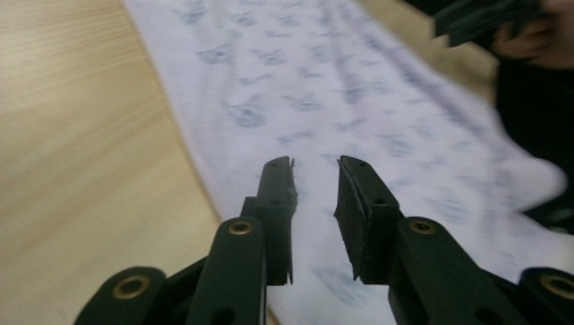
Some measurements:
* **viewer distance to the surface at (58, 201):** 5.3 inches.
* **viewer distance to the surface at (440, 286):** 2.1 inches.
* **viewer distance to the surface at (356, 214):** 3.3 inches.
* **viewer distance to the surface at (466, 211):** 8.8 inches.
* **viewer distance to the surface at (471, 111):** 12.2 inches.
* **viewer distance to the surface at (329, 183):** 7.6 inches.
